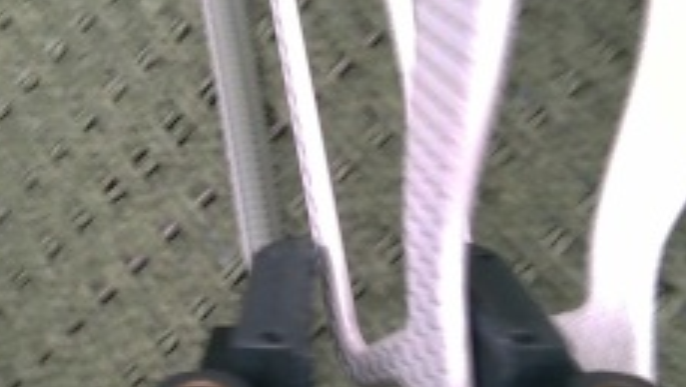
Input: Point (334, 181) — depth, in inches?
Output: 7.0 in
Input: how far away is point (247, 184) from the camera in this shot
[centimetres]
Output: 18.0 cm
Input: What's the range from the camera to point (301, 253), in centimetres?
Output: 11.1 cm
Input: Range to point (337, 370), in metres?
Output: 0.161 m
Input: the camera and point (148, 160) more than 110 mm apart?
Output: yes
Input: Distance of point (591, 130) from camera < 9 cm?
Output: no
